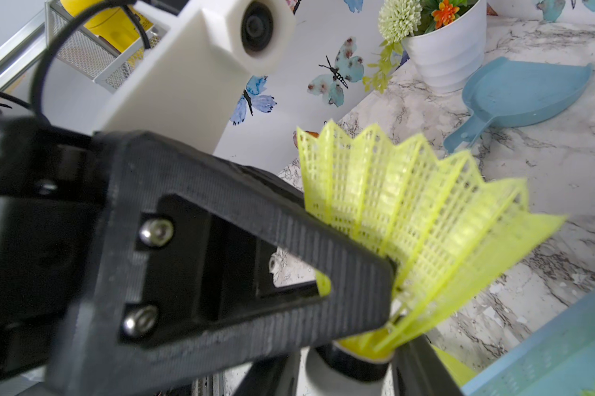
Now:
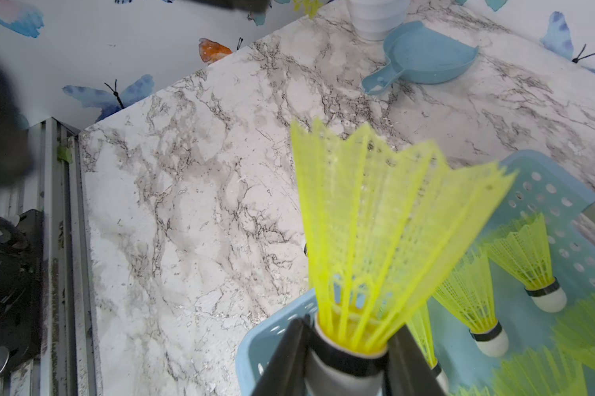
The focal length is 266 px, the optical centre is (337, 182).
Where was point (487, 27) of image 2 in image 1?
out of view
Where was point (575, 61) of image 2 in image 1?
out of view
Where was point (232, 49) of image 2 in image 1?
[318, 134]
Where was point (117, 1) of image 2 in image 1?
[234, 123]
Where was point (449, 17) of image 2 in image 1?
[540, 40]
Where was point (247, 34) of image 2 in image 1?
[330, 117]
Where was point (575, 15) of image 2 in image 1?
out of view
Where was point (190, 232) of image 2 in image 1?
hidden
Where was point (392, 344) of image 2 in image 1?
on the gripper
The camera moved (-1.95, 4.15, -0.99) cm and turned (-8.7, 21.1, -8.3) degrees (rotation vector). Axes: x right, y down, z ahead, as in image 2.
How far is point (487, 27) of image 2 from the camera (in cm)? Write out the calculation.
Match in image 1: out of view, so can't triangulate
Depth by eye ~ 46.1 cm
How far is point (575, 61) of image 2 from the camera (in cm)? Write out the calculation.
Match in image 1: out of view, so can't triangulate
Depth by eye ~ 39.7 cm
